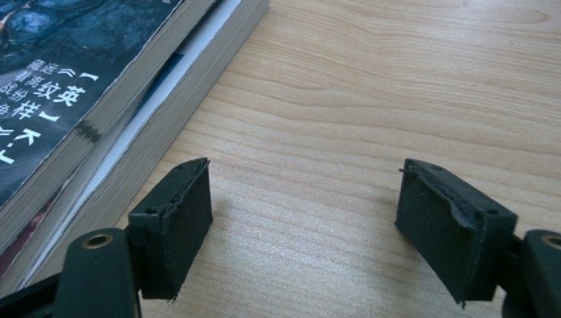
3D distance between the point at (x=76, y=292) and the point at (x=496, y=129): 152 millimeters
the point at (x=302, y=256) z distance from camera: 97 millimeters
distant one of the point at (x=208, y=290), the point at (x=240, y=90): The point at (x=240, y=90)
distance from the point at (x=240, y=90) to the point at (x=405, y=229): 91 millimeters
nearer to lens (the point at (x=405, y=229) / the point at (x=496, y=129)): The point at (x=405, y=229)
